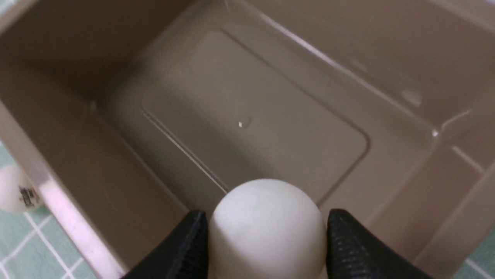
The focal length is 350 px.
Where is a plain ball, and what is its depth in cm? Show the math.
Pixel: (267, 235)
Endpoints: (209, 229), (325, 229)
Size in pixels = 325 − 209 = 116 px
True size ≈ 3.6 cm
Distance = focal length × true size ÷ size in pixels = 350 × 3.6 ÷ 116 = 10.9 cm
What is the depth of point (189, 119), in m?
0.290
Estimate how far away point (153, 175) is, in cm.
27.8
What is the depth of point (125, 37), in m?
0.305
